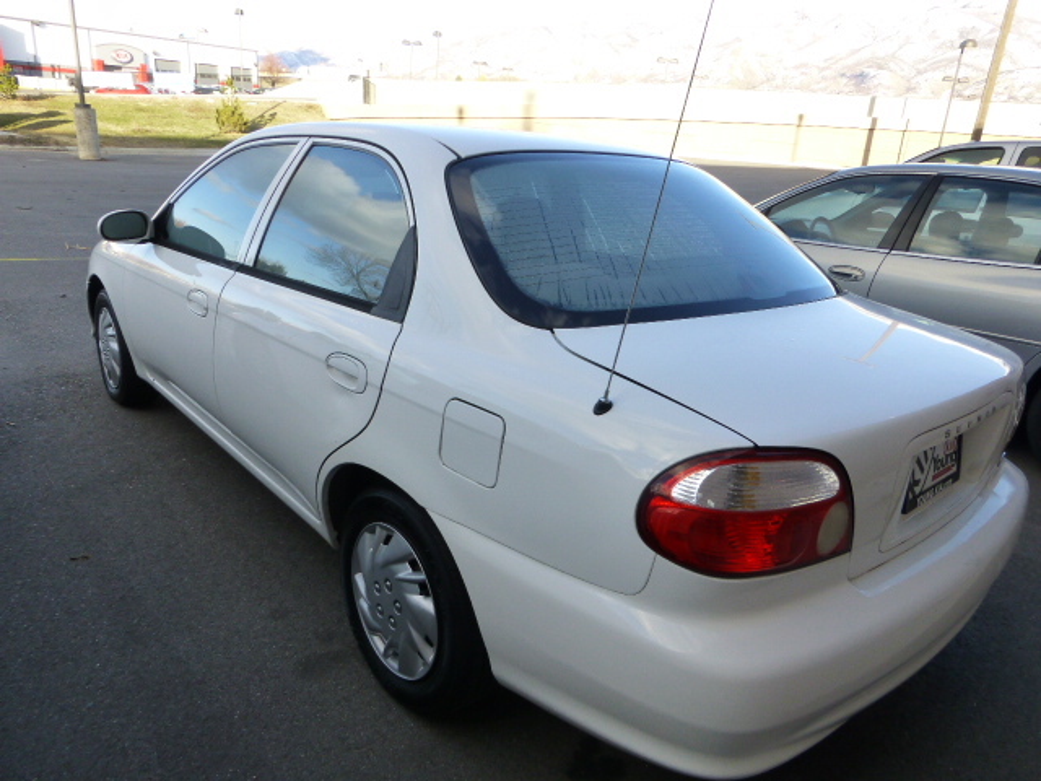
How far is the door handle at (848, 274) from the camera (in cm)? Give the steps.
Opposite edges: (827, 271), (865, 274)
Physical span ≈ 19.1 cm
Apparent span = √((865 - 827)² + (274 - 271)²) = 38 px
Focal length ≈ 720 px
Depth = focal length · physical span / apparent span = 720 · 19.1 / 38 = 361.9 cm
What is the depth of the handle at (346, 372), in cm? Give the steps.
Opposite edges: (325, 359), (367, 383)
Physical span ≈ 11.5 cm
Apparent span = √((367 - 325)² + (383 - 359)²) = 48 px
Depth = focal length · physical span / apparent span = 720 · 11.5 / 48 = 172.5 cm
